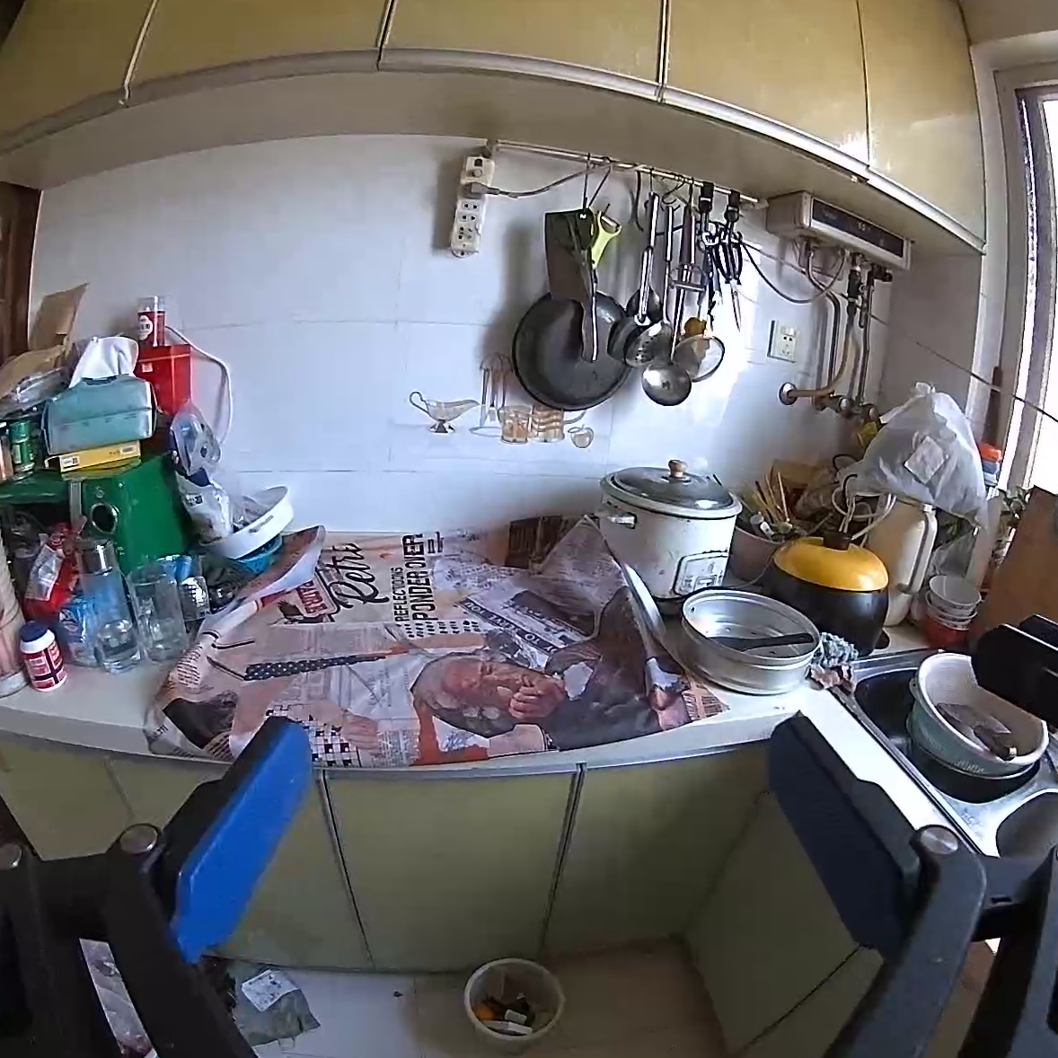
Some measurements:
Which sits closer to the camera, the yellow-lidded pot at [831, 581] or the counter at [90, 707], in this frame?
the counter
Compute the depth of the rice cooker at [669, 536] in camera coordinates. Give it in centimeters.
about 85.3 cm
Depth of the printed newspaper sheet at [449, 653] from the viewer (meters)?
about 0.765 m
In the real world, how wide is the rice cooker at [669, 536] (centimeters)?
about 22.8 cm
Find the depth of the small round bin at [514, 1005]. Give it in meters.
about 0.793 m
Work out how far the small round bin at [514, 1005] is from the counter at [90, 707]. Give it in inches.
about 34.4 in
